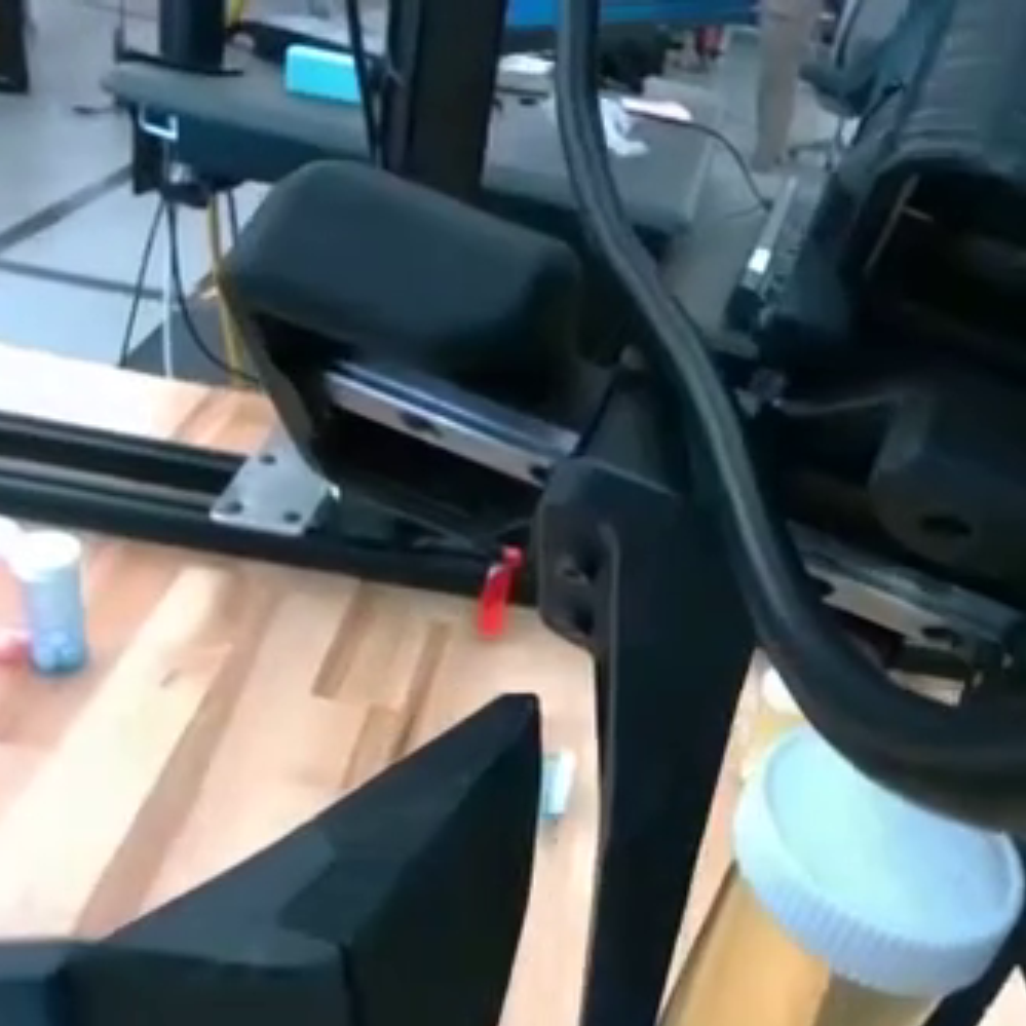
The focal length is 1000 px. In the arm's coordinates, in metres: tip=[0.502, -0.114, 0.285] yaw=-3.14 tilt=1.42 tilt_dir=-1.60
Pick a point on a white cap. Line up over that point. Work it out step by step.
White cap: at (885, 882)
Spot straight below the gripper: (757, 737)
Error right in the image ≈ 0.008 m
Error up in the image ≈ -0.025 m
Image right, in the arm's axes = (cos(yaw), sin(yaw)) = (cos(-3.14), sin(-3.14)) = (-1.000, -0.002)
Image up, in the arm's axes = (-sin(yaw), cos(yaw)) = (0.002, -1.000)
Move = error right · image right + error up · image up = 0.008 · (-1.000, -0.002) + (-0.025) · (0.002, -1.000) = (-0.008, 0.025) m
New position = tip + move = (0.502, -0.114) + (-0.008, 0.025) = (0.494, -0.089) m
Length of the move = √((-0.008)² + 0.025²) = 0.026 m
Lined up already (within 0.02 m)? 0.026 ≥ 0.02, so no
